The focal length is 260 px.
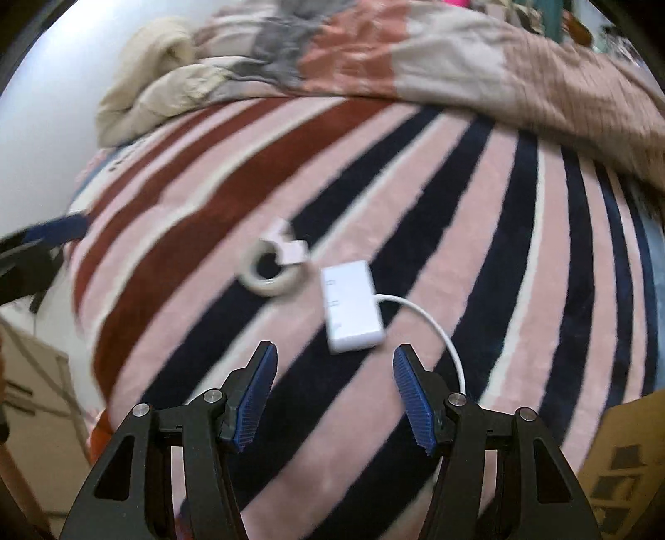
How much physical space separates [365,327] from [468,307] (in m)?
0.064

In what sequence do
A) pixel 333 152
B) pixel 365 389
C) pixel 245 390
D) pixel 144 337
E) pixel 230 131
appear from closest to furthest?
pixel 245 390 → pixel 365 389 → pixel 144 337 → pixel 333 152 → pixel 230 131

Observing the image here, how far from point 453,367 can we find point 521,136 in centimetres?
32.4

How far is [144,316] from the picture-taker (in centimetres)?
16.0

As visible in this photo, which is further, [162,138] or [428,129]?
[162,138]

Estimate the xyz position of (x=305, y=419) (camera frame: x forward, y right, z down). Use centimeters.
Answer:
(11.9, -1.3, 7.1)

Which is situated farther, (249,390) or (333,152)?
(333,152)

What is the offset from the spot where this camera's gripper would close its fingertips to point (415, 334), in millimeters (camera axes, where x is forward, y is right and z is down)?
(4, 45, -9)

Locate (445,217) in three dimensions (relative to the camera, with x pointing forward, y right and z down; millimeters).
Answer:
(169, 83, -48)

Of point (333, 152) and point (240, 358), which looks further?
point (333, 152)

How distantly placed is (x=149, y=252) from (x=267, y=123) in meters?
0.221

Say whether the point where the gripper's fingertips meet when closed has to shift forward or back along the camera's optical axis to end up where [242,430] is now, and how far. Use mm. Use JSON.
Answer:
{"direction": "back", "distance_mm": 63}

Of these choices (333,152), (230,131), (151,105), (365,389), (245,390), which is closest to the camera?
(245,390)

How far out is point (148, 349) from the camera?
0.479ft

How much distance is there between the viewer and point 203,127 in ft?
1.044

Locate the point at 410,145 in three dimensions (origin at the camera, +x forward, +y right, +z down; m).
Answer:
(0.220, 0.079, -0.137)

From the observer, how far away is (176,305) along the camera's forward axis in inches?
6.33

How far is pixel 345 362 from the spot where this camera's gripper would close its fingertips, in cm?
0.9

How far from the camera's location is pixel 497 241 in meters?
0.153

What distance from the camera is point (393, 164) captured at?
205mm

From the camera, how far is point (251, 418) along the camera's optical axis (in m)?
0.077

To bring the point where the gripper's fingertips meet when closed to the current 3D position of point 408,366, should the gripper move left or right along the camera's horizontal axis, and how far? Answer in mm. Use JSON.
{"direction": "right", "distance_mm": 31}

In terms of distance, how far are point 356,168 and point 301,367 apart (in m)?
0.167

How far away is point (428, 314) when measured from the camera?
13.6 cm

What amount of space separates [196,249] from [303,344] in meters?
0.118

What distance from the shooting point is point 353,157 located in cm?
21.6

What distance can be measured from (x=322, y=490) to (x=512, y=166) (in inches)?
12.21
